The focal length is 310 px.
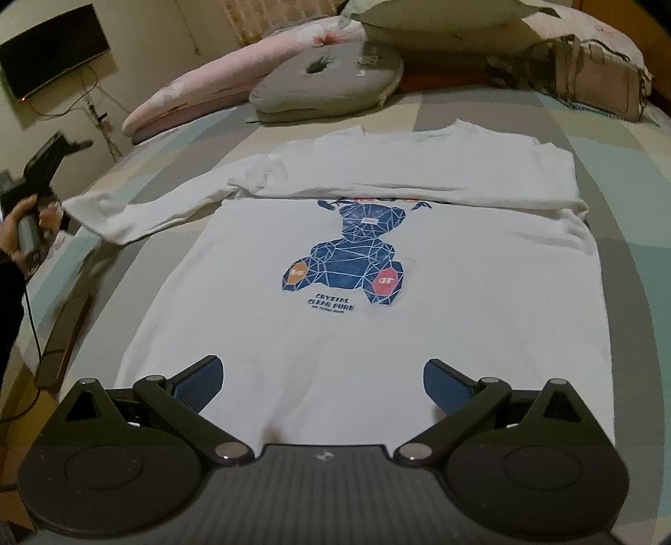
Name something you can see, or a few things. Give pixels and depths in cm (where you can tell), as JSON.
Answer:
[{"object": "white long-sleeved shirt", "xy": [420, 319], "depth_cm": 20.9}, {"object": "wall TV", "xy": [55, 46]}, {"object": "beige bag", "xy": [596, 80]}, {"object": "grey ring cushion", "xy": [327, 80]}]

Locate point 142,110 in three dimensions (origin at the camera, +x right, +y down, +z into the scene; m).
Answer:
(-0.746, -0.731, 0.971)

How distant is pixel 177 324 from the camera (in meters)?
0.275

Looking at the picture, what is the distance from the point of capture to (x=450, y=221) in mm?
260

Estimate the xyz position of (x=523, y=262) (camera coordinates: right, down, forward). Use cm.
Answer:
(15.7, -2.0, 21.0)

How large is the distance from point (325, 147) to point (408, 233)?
239 mm

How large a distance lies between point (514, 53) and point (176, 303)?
83.7 centimetres

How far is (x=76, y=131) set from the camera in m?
1.206

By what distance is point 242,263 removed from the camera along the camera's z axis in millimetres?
304

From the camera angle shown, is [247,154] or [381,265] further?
[247,154]

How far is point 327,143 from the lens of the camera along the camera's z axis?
1.422ft

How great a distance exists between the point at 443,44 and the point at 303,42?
35.8 centimetres

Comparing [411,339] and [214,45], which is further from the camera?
[214,45]

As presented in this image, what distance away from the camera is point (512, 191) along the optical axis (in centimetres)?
25.4

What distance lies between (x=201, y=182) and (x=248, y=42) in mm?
2474

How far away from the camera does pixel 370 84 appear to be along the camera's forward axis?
0.474 m

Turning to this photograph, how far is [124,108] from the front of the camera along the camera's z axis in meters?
1.485

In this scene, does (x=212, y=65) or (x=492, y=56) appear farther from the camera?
(x=212, y=65)
